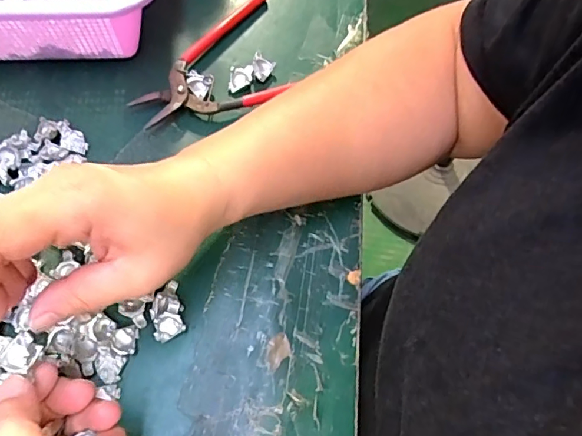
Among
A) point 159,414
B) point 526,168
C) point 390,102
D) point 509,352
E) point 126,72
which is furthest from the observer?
point 126,72

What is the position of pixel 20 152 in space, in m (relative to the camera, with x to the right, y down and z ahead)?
(-0.182, -0.044, 0.305)

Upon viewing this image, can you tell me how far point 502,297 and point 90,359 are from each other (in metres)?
0.213

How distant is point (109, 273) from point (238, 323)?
3.80 inches

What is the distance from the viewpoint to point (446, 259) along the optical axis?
0.725 feet

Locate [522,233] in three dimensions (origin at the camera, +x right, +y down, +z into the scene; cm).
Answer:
(9.1, 0.6, 19.6)

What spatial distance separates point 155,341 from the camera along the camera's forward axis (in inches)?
10.59

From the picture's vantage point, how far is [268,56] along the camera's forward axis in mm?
368

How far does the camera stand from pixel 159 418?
253 millimetres

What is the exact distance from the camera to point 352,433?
262 mm

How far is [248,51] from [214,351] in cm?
22.7

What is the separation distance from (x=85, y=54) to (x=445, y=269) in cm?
28.3

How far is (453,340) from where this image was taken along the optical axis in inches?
7.90

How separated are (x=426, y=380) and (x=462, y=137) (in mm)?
175

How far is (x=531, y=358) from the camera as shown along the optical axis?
6.84 inches

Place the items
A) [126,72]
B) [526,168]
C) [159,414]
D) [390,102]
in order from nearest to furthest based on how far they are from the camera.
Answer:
[526,168] < [159,414] < [390,102] < [126,72]

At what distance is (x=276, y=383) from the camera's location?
0.267 meters

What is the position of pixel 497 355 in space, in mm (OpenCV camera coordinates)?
(78, 52, 183)

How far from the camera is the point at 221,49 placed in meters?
0.367

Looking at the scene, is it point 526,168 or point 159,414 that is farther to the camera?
point 159,414

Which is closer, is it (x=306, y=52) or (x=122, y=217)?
(x=122, y=217)

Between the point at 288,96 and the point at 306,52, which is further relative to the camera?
the point at 306,52

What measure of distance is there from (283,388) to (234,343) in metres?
0.039
